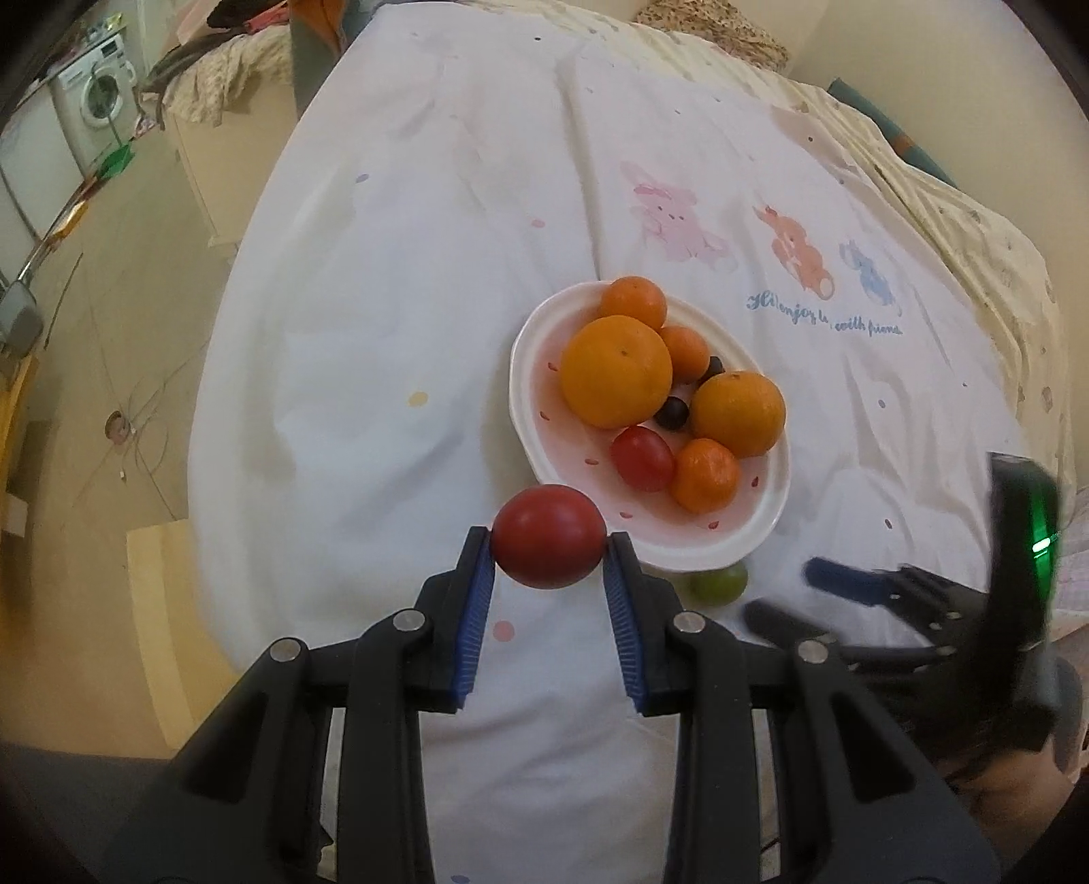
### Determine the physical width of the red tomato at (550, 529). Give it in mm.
32 millimetres

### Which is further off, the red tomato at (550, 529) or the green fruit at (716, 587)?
the green fruit

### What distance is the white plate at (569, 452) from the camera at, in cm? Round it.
23 centimetres

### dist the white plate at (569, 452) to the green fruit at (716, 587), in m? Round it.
0.11 metres

